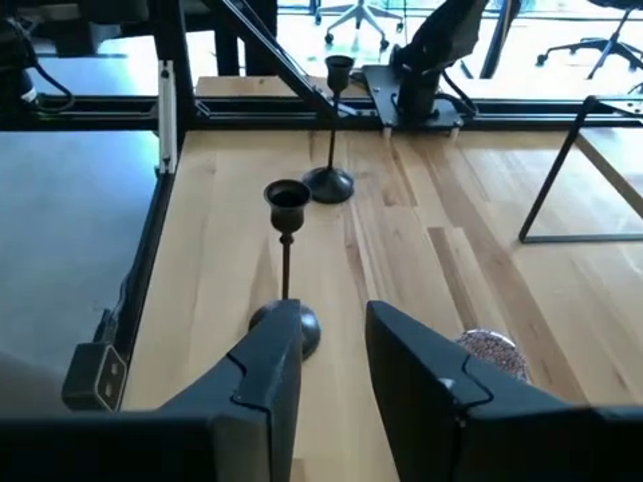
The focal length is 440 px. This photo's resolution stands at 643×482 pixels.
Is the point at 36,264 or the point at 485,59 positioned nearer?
the point at 36,264

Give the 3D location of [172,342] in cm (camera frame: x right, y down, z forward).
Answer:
(-14.0, 9.5, 39.8)

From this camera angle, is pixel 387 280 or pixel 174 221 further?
pixel 174 221

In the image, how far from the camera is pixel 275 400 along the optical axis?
61 mm

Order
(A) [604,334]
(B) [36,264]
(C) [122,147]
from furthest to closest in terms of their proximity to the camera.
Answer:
(C) [122,147] → (B) [36,264] → (A) [604,334]

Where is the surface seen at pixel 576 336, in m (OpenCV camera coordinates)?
(0.251, 0.095, 0.439)

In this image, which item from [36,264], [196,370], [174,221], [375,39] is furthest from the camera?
[375,39]

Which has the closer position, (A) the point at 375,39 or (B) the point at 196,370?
(B) the point at 196,370

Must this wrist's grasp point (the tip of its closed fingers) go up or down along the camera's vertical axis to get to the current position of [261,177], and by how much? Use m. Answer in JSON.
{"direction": "up", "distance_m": 0.104}

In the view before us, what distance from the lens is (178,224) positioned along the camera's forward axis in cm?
50.9

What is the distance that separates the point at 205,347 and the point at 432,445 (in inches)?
14.08

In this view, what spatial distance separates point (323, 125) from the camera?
0.673 meters

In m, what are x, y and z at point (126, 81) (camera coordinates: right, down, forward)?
(-1.152, -0.945, 2.483)

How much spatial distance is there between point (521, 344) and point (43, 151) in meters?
2.218

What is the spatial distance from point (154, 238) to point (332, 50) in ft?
9.125

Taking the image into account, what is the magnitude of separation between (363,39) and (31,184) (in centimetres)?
234.1

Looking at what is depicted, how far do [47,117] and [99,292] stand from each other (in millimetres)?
938

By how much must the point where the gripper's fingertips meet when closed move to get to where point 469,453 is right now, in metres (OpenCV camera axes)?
(0.015, 0.010, -0.051)

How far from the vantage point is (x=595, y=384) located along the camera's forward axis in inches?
15.89

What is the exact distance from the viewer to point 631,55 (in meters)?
2.928

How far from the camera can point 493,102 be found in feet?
2.416

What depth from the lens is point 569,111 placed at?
752 mm

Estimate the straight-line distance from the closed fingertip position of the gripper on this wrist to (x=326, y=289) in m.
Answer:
0.348

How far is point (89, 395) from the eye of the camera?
0.994 ft

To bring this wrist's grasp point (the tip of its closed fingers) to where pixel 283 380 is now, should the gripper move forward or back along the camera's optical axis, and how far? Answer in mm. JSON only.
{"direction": "back", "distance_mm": 40}

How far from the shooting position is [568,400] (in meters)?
0.390
